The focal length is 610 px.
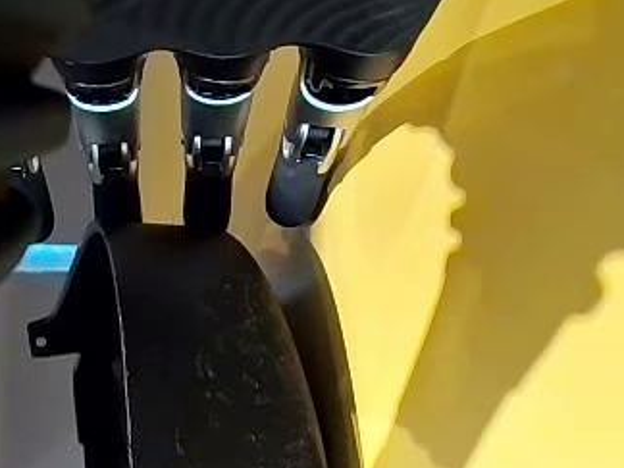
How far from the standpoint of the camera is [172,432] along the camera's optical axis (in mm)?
138

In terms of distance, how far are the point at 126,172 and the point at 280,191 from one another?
0.043m

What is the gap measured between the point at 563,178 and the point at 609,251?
2.4 centimetres

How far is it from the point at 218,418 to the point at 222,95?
78mm

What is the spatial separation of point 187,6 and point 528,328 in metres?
0.107

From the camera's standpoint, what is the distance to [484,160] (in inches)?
7.03

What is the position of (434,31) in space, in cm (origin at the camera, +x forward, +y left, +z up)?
(19.8, -3.3, 5.6)

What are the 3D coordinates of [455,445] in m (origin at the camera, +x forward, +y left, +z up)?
(0.155, -0.035, -0.052)

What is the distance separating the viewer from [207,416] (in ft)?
0.476

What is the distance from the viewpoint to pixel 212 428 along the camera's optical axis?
144mm

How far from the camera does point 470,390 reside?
15.7cm

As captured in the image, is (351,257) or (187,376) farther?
(351,257)

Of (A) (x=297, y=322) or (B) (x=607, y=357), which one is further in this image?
(A) (x=297, y=322)

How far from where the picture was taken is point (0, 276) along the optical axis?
62 millimetres

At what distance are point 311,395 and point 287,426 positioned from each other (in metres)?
0.024

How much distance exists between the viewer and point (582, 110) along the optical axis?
0.163 metres

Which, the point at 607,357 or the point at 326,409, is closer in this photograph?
the point at 607,357

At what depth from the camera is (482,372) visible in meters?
0.157

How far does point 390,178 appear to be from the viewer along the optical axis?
0.200 meters

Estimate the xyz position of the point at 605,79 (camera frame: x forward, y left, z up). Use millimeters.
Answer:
(160, -63, 32)

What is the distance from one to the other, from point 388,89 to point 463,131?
3.2 cm
